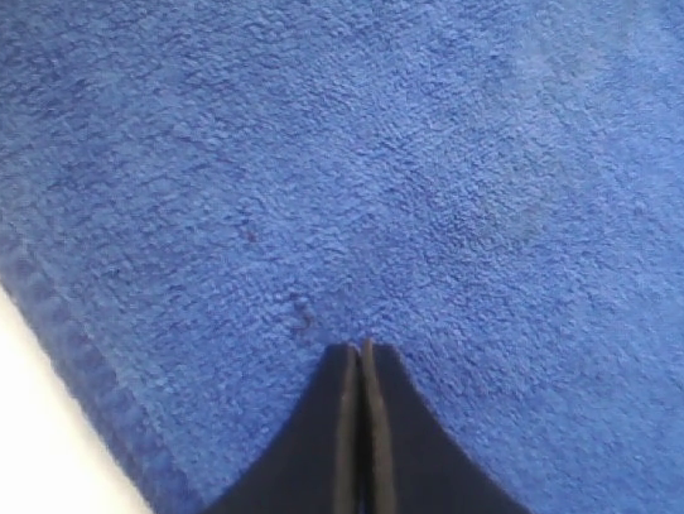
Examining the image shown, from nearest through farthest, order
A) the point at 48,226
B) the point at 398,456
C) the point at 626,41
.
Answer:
the point at 398,456
the point at 48,226
the point at 626,41

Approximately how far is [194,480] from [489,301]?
7.8cm

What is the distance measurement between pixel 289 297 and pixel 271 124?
0.038 meters

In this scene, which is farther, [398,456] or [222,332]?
[222,332]

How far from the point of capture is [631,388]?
0.165 meters

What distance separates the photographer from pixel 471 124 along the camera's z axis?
5.90 inches

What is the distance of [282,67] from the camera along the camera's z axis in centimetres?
13.5

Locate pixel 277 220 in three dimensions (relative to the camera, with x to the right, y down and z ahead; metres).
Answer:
(-0.014, -0.008, 0.135)

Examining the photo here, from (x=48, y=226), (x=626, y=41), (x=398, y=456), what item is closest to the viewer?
(x=398, y=456)

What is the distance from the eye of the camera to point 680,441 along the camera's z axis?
0.164 m

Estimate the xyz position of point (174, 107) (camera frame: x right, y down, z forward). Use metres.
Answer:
(-0.035, -0.031, 0.128)

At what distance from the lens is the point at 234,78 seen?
0.432 feet

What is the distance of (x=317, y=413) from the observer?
0.091 m

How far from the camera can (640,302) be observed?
16.4 cm

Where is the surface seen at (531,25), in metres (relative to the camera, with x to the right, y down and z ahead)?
(0.046, -0.056, 0.149)

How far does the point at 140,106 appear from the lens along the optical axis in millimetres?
127

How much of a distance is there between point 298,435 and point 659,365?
0.390ft

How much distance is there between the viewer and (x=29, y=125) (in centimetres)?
12.2

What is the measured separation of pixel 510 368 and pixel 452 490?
0.289 ft

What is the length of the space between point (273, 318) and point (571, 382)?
8.1cm

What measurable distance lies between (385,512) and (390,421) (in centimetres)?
2.1

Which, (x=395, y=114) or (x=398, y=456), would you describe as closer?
(x=398, y=456)

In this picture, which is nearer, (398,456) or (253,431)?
(398,456)
